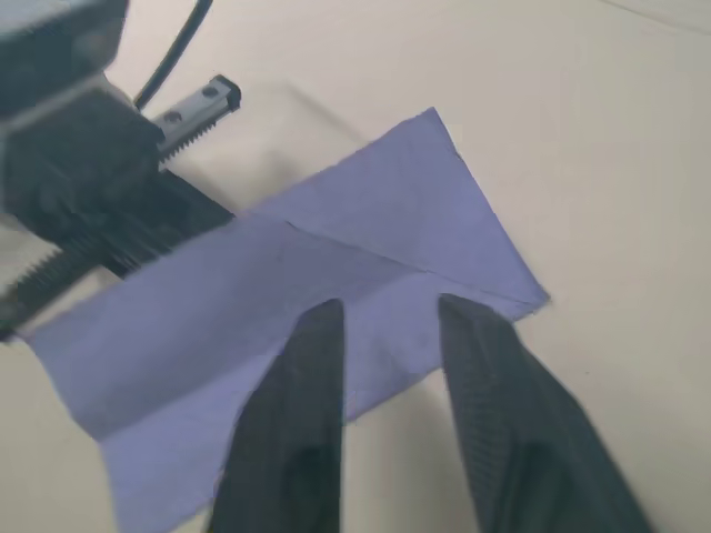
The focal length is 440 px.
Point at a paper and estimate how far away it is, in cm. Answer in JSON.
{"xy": [157, 363], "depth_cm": 12.6}
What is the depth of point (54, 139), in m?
0.12
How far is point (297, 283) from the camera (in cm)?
13.3
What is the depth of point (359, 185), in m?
0.14
